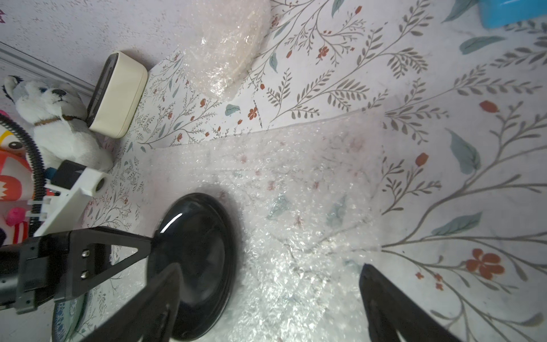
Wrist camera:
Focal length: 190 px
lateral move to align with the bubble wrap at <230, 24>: left: 5.7 centimetres
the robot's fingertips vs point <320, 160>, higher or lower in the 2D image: lower
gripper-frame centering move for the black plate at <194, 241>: left: 10.3 centimetres / down: 10.7 centimetres
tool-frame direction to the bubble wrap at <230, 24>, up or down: up
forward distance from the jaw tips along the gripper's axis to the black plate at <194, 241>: 12.2 centimetres
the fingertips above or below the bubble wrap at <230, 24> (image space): below
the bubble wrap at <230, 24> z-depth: 25.5 centimetres
